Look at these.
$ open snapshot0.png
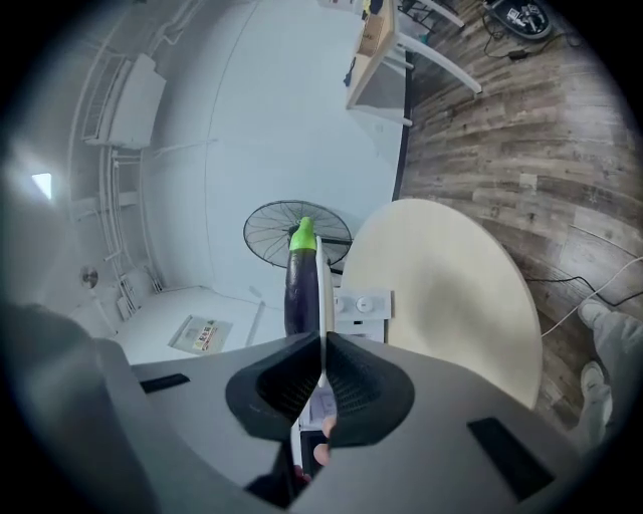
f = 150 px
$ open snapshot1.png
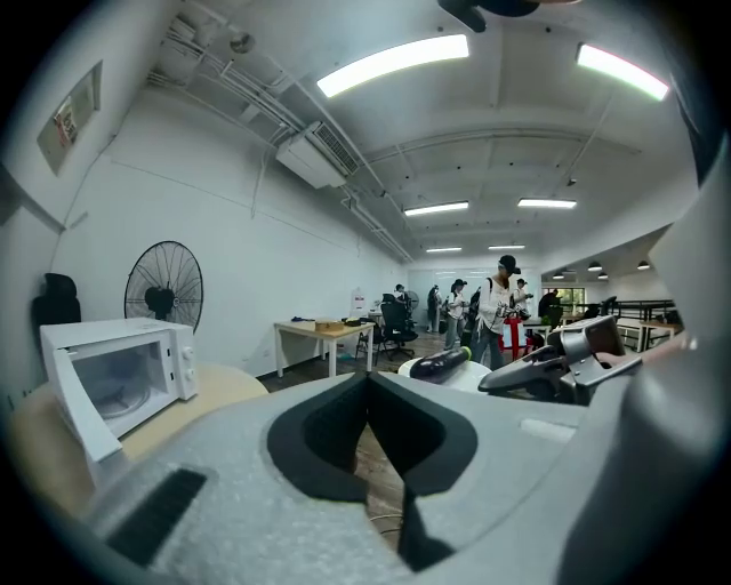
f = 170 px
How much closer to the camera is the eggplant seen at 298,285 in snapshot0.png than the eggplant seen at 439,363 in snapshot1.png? 0.08 metres.
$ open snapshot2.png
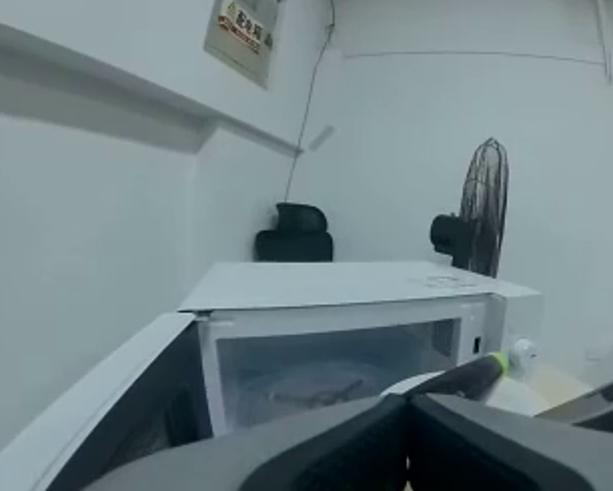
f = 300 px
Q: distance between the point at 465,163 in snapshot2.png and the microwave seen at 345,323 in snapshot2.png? About 1.52 metres.
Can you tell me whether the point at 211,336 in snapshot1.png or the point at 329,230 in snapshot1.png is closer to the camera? The point at 211,336 in snapshot1.png.
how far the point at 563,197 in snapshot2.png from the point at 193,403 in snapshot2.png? About 1.82 metres.
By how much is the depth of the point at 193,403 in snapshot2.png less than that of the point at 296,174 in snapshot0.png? 1.14 metres.
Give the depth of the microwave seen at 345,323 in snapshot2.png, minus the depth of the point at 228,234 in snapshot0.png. -1.21 metres.
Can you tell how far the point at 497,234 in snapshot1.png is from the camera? About 5.38 metres.
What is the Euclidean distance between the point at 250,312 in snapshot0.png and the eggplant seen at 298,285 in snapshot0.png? About 1.72 metres.
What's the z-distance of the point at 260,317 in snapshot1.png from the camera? About 1.94 metres.
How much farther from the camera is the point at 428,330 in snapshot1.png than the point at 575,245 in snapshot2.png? 4.66 metres.
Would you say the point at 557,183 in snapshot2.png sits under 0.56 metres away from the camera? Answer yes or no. No.
